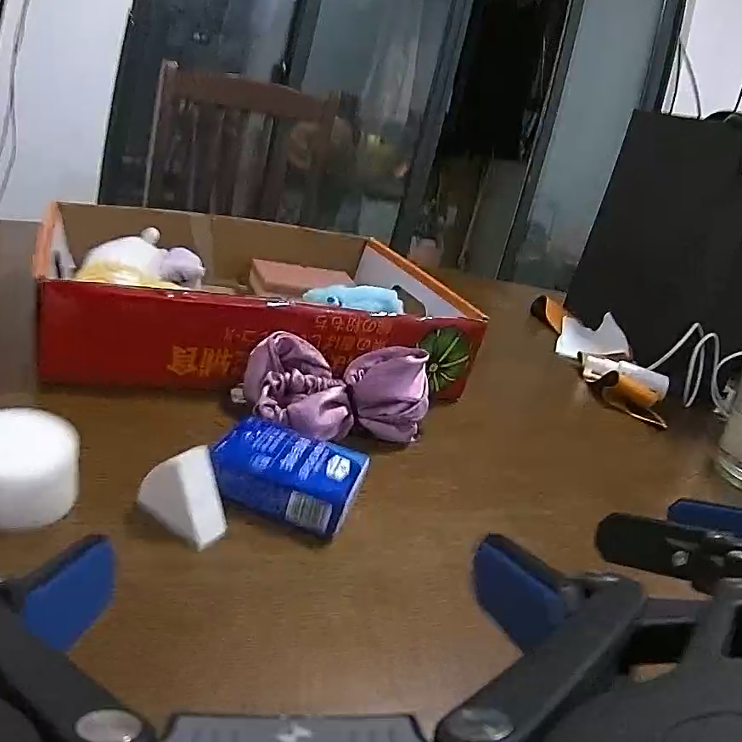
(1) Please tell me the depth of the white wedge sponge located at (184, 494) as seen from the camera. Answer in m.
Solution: The white wedge sponge located at (184, 494) is at a depth of 0.283 meters.
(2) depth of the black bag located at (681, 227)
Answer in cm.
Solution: The camera sees the black bag located at (681, 227) at a depth of 63.5 centimeters.
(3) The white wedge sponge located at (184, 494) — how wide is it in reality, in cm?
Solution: The true width of the white wedge sponge located at (184, 494) is 3.7 centimeters.
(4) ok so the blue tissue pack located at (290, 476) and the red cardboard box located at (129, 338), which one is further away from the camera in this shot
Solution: Between the blue tissue pack located at (290, 476) and the red cardboard box located at (129, 338), the object deeper in the scene is the red cardboard box.
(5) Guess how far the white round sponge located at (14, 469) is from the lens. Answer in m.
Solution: Relative to the camera, the white round sponge located at (14, 469) sits at a depth of 0.256 meters.
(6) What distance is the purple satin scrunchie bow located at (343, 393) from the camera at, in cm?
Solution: Along the camera's viewing axis, the purple satin scrunchie bow located at (343, 393) is 38.8 centimeters out.
